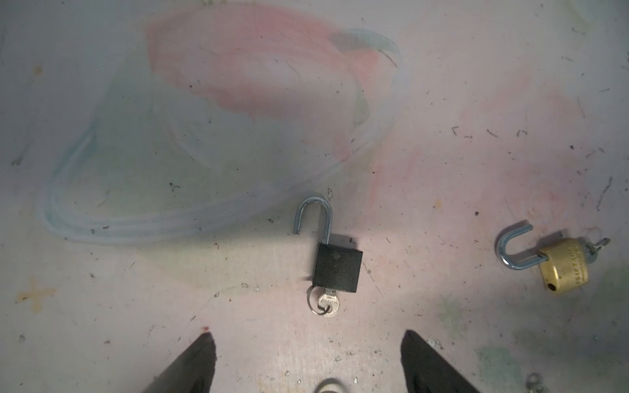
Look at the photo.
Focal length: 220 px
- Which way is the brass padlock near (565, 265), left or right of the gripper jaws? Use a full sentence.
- For alignment with the brass padlock near (565, 265), the direction of travel is right.
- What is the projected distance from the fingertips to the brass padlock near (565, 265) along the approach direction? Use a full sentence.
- Ignoring sideways offset, the brass padlock near (565, 265) is ahead of the fingertips along the gripper's axis by 7.2 centimetres.
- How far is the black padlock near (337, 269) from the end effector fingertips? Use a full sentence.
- The distance separating the black padlock near (337, 269) from the fingertips is 6.7 centimetres.
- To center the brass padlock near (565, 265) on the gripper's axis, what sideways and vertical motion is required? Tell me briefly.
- You'd move 20.2 centimetres to the right and 2.0 centimetres down.
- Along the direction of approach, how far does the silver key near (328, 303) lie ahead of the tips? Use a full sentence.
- Projected onto the approach axis, the distance from the fingertips to the silver key near (328, 303) comes to 5.6 centimetres.
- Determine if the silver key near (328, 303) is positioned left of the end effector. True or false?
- False.
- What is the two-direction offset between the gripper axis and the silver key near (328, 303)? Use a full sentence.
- Move the gripper 1.8 centimetres to the right and 3.9 centimetres down.
